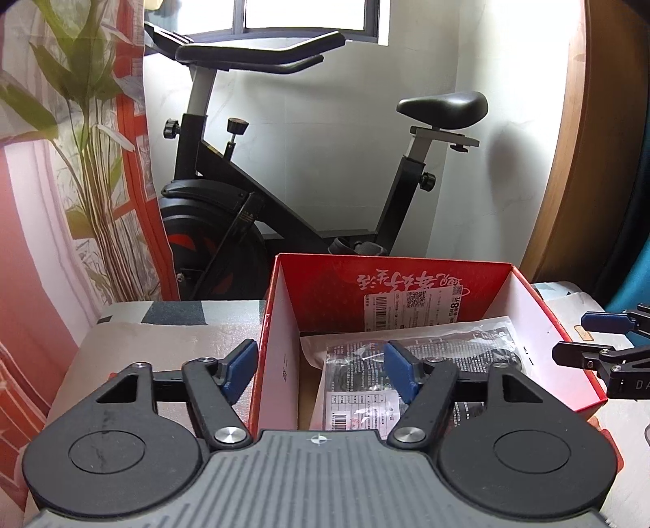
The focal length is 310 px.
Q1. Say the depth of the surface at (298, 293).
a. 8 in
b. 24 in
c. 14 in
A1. c. 14 in

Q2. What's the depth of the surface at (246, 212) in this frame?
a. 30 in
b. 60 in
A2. a. 30 in

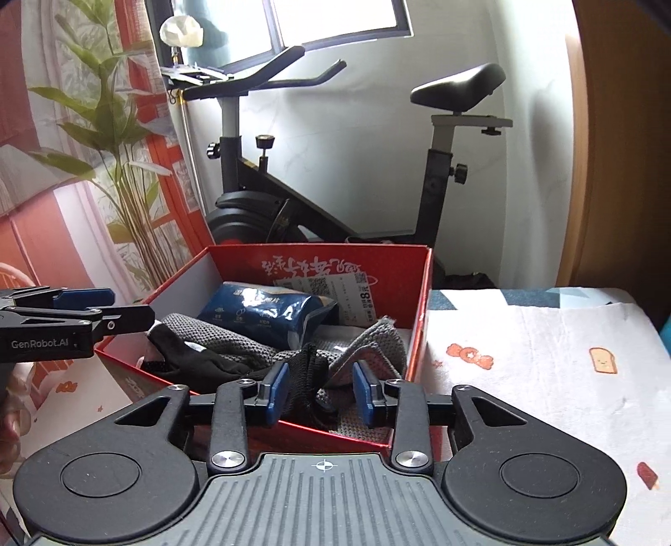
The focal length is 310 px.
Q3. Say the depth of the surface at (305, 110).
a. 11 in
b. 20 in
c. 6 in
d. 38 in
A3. d. 38 in

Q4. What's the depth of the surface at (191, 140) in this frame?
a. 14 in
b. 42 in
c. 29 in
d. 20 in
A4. b. 42 in

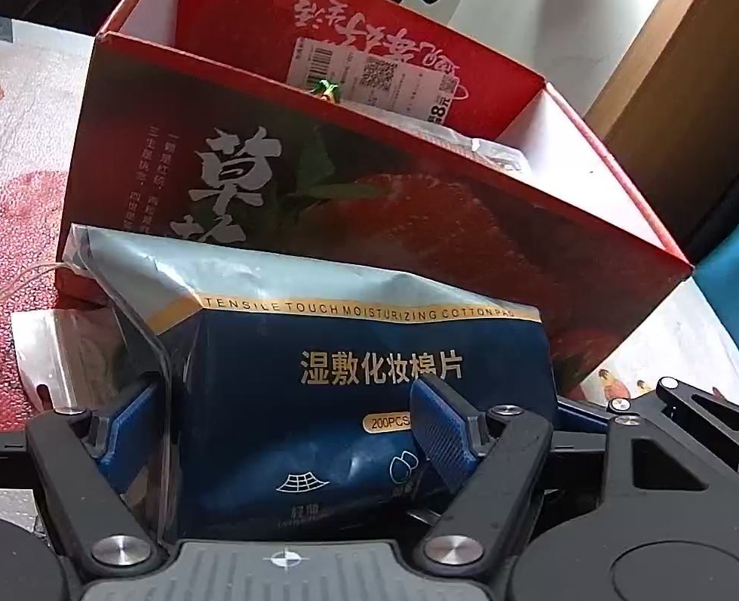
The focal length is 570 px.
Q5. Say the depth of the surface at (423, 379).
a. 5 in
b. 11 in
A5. a. 5 in

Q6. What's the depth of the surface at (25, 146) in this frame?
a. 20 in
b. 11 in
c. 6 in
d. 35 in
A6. b. 11 in

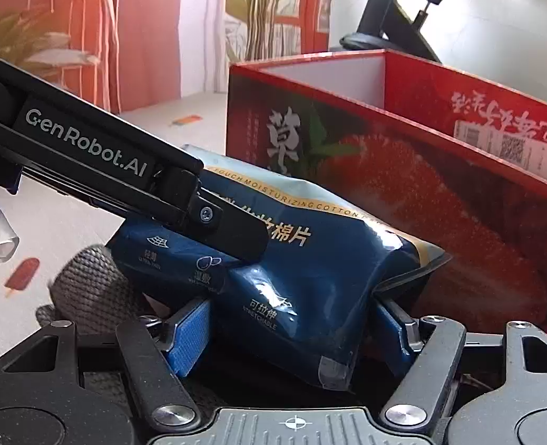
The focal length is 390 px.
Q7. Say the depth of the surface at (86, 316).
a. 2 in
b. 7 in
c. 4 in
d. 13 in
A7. b. 7 in

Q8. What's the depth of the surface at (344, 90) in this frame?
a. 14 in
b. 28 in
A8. a. 14 in

